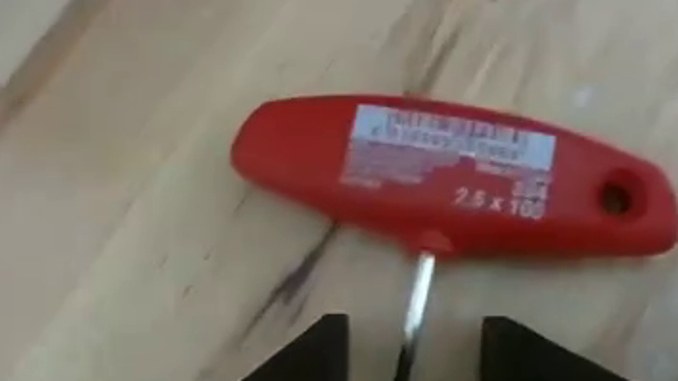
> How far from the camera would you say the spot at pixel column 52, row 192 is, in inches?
Around 5.1 inches.
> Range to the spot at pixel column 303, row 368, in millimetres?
Around 81 millimetres.
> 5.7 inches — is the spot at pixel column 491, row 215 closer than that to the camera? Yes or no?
Yes.
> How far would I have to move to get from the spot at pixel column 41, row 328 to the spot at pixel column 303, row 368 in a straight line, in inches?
Around 2.7 inches.
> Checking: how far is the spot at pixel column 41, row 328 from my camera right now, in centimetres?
Around 12.2 centimetres.
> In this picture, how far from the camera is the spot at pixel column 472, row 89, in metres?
Around 0.122 metres.
